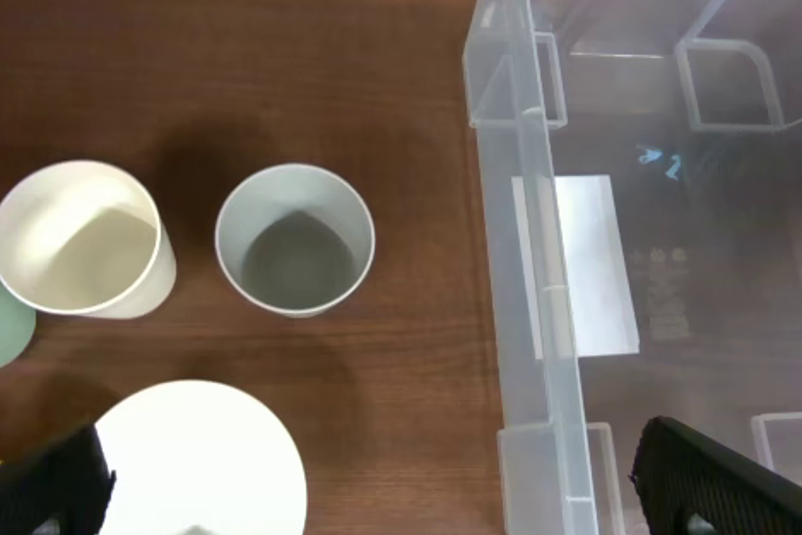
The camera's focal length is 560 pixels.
Quick one: lateral offset from the jaws to the white plate at column 199, row 448? No need to be exact. Say it as you would aloud.

Left one hundred millimetres

How far left or right should I steer the arm to line up with the whitish cup at column 294, row 221? No need to be exact. Say it as you would aloud.

Left fifty-one millimetres

Looking down the gripper's axis, how far ahead of the tips is the whitish cup at column 294, row 221? No need to be exact. Say it as you would aloud.

Two hundred forty-eight millimetres

